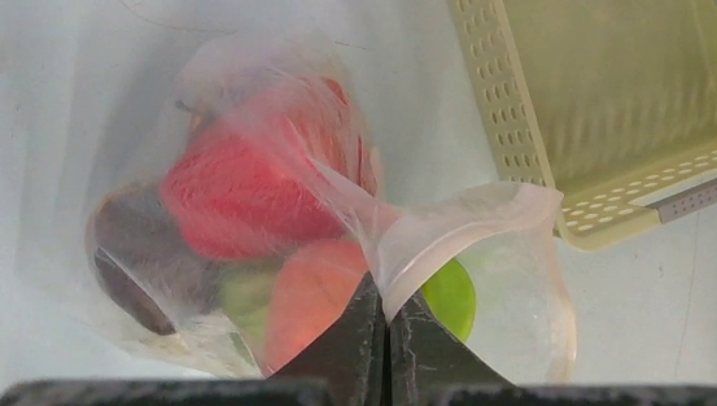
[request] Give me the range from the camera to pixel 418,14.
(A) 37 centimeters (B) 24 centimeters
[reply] (A) 37 centimeters
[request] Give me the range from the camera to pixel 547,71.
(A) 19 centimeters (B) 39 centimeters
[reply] (B) 39 centimeters
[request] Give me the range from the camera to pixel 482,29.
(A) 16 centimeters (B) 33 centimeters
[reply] (B) 33 centimeters
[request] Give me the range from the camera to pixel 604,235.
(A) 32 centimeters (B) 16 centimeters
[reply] (A) 32 centimeters
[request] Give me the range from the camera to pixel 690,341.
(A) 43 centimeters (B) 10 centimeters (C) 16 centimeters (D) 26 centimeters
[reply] (A) 43 centimeters
